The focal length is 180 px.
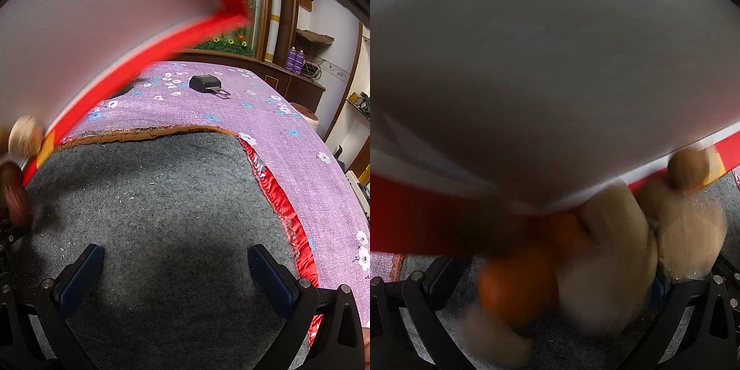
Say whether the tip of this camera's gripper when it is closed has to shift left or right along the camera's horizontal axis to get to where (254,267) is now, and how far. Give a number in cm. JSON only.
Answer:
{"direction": "right", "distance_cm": 5.1}

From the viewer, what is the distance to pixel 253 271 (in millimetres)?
96

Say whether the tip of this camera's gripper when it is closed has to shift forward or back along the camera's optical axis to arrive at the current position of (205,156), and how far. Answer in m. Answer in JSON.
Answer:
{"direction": "forward", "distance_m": 0.041}

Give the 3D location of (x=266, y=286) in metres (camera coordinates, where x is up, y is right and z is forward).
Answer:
(-0.055, 0.046, 0.077)

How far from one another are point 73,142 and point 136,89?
0.199 metres

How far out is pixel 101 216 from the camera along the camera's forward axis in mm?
122

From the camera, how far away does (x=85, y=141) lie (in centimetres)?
17.1

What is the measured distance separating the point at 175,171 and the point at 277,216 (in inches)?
3.71

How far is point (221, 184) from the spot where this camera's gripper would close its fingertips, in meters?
0.061

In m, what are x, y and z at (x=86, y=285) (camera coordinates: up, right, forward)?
(-0.055, -0.054, 0.074)

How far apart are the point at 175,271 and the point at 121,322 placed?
0.049m

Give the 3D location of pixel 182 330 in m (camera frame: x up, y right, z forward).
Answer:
(-0.084, 0.000, 0.076)

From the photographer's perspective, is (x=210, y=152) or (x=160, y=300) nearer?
(x=160, y=300)

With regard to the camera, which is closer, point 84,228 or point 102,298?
point 102,298

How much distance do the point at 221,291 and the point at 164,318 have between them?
0.038 meters

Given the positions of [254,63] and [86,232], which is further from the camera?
[254,63]

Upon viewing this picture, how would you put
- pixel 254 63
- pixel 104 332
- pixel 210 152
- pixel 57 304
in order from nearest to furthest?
pixel 57 304, pixel 104 332, pixel 210 152, pixel 254 63

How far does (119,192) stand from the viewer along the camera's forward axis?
0.451ft

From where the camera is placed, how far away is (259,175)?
0.150 meters

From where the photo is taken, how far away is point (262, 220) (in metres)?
0.124

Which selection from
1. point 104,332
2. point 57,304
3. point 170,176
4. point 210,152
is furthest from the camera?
point 210,152

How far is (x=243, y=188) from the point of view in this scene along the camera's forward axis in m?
0.142

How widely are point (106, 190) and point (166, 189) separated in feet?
0.169

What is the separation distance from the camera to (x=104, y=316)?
7.7cm

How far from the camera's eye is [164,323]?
0.258 ft

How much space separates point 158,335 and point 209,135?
6.92 inches

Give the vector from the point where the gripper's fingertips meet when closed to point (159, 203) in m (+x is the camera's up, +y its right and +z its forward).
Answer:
(0.030, -0.013, 0.006)
